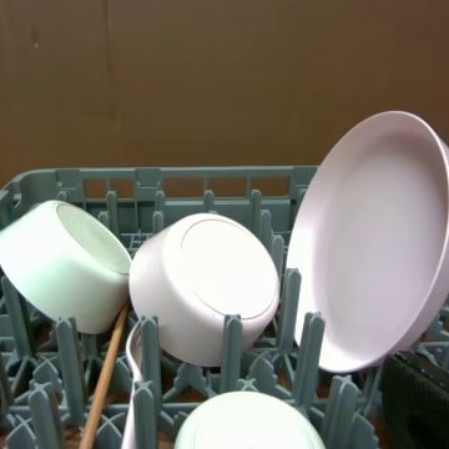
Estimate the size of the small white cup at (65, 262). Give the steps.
Real size ≈ 10.4 cm
Edge pixels: (18, 220), (117, 310)
Size in the image = √((117 − 18)² + (310 − 220)²) = 134 px
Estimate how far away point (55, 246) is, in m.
0.287
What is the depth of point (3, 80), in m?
0.569
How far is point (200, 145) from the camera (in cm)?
59.2
